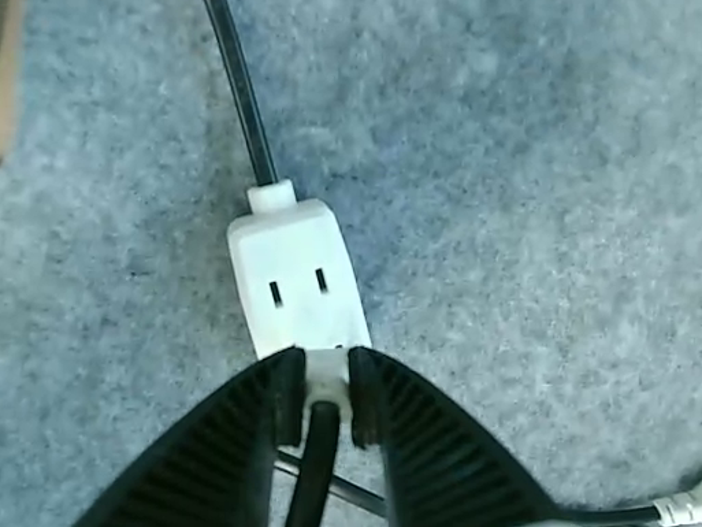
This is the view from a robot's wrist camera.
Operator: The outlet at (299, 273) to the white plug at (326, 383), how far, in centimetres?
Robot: About 4 centimetres, straight-line.
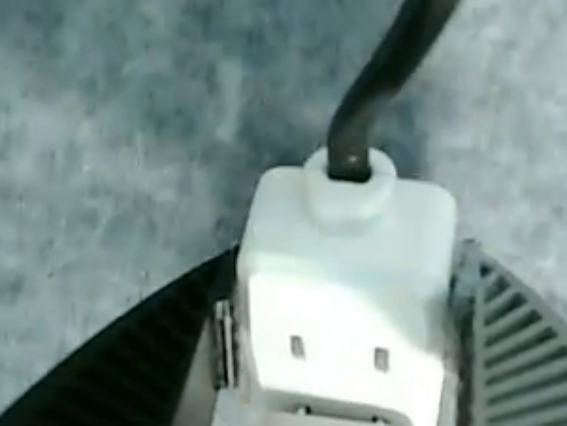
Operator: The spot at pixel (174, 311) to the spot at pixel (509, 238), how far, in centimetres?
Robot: About 6 centimetres, straight-line.
